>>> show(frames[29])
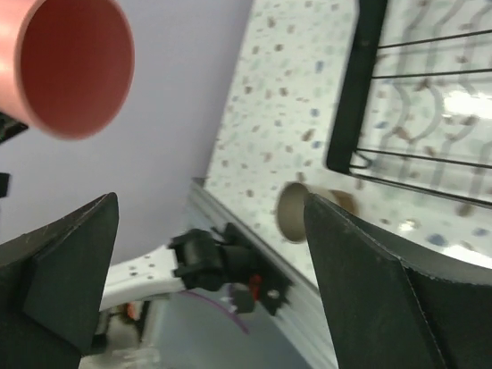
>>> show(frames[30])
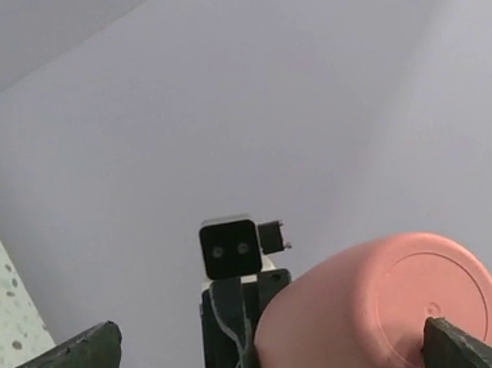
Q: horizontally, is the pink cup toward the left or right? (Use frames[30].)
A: Right.
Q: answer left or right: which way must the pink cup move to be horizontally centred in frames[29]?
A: Right.
